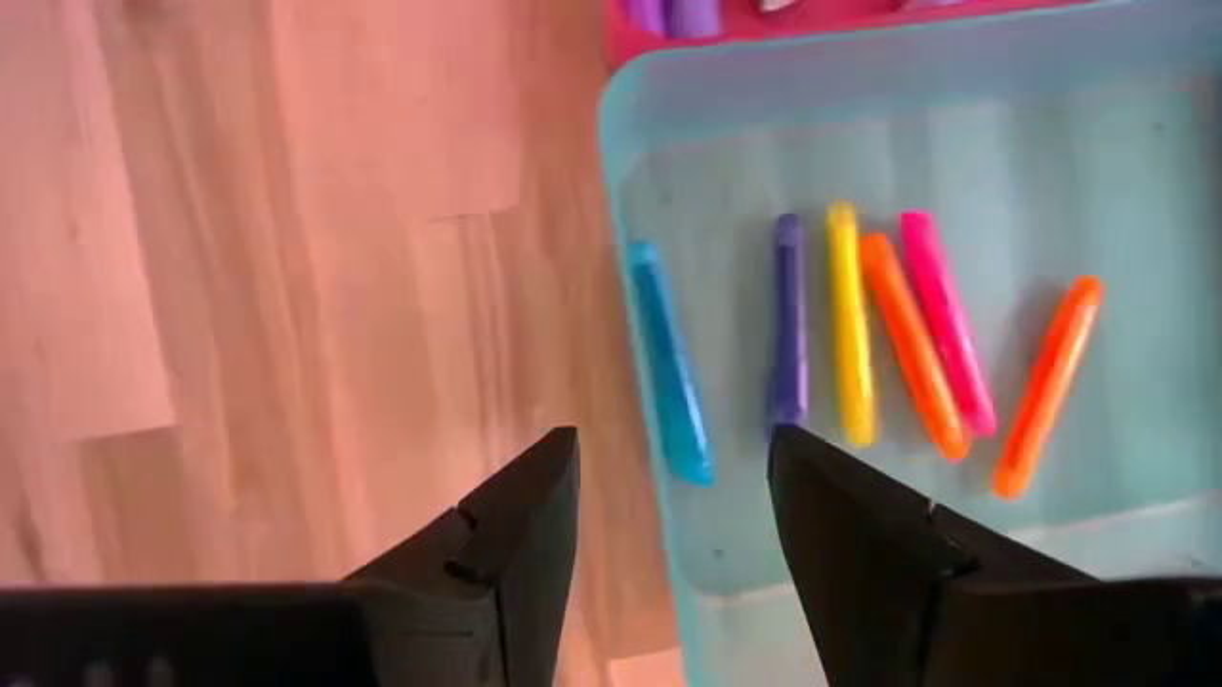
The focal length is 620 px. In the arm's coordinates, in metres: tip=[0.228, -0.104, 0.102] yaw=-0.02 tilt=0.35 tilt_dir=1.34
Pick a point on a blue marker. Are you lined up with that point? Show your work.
Blue marker: at (680, 420)
Spot straight below the gripper: (629, 388)
Offset right in the picture ≈ 0.017 m
Offset up in the picture ≈ -0.011 m
Picture right, in the arm's axes = (cos(yaw), sin(yaw)) = (cos(-0.02), sin(-0.02)) = (1.000, -0.020)
Picture up, in the arm's axes = (-sin(yaw), cos(yaw)) = (0.020, 1.000)
Move = offset right × picture right + offset up × picture up = 0.017 × (1.000, -0.020) + (-0.011) × (0.020, 1.000) = (0.017, -0.011) m
Goal = tip + move = (0.228, -0.104) + (0.017, -0.011) = (0.245, -0.115) m
Distance to move = √(0.017² + (-0.011)²) = 0.02025 m
Lined up (within 0.02 m)? 0.02025 ≥ 0.02, so no
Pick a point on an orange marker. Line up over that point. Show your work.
Orange marker: at (1062, 352)
Spot straight below the gripper: (629, 388)
Offset right in the picture ≈ 0.159 m
Offset up in the picture ≈ 0.013 m
Picture right, in the arm's axes = (cos(yaw), sin(yaw)) = (cos(-0.02), sin(-0.02)) = (1.000, -0.020)
Picture up, in the arm's axes = (-sin(yaw), cos(yaw)) = (0.020, 1.000)
Move = offset right × picture right + offset up × picture up = 0.159 × (1.000, -0.020) + 0.013 × (0.020, 1.000) = (0.159, 0.010) m
Goal = tip + move = (0.228, -0.104) + (0.159, 0.010) = (0.387, -0.094) m
Distance to move = √(0.159² + 0.010²) = 0.159 m
Lined up before moving (within 0.02 m)? 0.159 ≥ 0.02, so no
